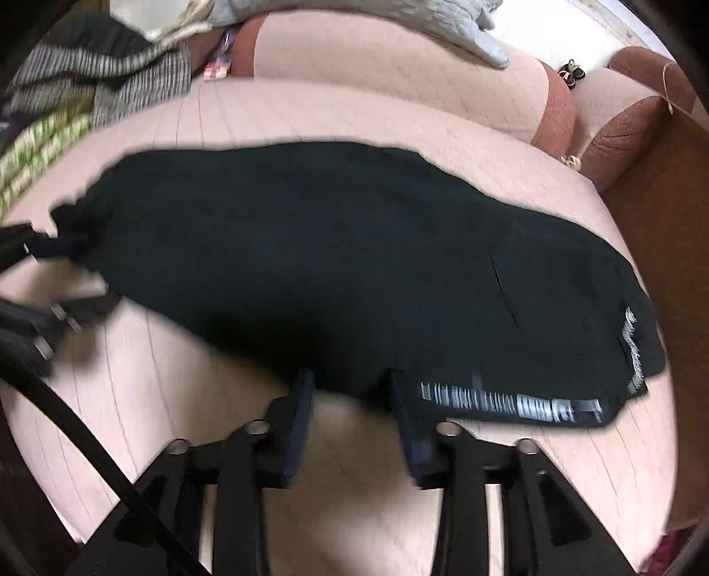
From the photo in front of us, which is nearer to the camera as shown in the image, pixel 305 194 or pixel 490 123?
pixel 305 194

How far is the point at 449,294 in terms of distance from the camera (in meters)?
0.16

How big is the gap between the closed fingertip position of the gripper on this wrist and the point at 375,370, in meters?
0.02

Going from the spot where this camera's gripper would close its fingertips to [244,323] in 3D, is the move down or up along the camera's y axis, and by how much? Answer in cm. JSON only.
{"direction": "up", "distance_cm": 2.6}

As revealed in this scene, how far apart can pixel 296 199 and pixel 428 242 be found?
0.10 m

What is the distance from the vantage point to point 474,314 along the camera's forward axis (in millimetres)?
155

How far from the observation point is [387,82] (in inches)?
15.74

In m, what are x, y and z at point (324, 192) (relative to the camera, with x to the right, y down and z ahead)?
(-0.019, -0.086, 0.195)

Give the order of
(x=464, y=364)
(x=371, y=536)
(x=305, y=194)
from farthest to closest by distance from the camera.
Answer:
(x=305, y=194), (x=464, y=364), (x=371, y=536)

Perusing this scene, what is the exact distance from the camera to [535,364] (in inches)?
5.57

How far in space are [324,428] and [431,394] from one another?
0.06 m

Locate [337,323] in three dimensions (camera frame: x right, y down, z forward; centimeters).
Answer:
(-0.6, 1.0, 14.6)

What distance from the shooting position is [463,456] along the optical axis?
6.4 centimetres

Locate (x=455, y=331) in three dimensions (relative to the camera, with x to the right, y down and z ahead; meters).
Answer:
(0.061, 0.015, 0.148)

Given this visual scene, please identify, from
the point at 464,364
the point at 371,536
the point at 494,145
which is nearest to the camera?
the point at 371,536

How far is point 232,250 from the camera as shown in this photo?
0.522 ft

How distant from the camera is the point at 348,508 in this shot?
109 mm

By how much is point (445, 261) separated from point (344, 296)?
0.244 feet

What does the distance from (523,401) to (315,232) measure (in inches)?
6.67

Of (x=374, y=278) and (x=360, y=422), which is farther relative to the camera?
(x=374, y=278)

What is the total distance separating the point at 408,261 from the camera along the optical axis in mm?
169

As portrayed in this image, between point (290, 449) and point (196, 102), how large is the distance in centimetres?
58.6

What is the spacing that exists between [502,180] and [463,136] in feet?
0.39

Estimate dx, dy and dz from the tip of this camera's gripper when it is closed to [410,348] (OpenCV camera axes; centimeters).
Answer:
(3.2, -1.3, 1.3)

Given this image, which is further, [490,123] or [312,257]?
[490,123]

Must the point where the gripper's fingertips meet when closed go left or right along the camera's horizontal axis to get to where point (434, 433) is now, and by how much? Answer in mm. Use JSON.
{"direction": "right", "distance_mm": 26}

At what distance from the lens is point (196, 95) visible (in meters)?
0.38
